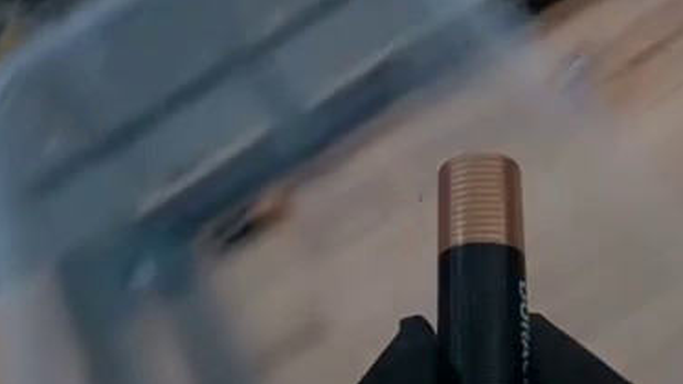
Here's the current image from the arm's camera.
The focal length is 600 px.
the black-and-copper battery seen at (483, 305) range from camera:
3.3 inches
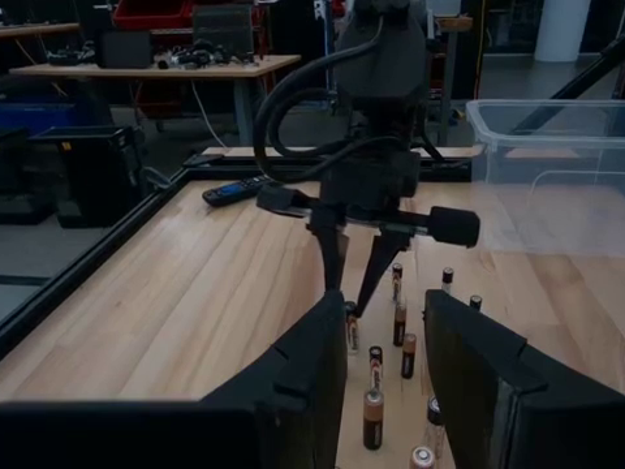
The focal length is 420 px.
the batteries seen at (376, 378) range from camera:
12.6 inches
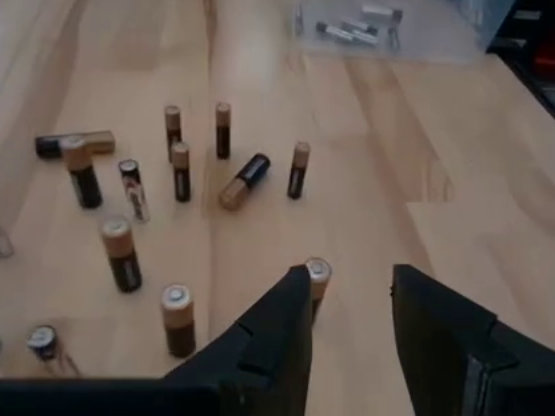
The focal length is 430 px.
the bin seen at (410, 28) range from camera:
17.0 inches
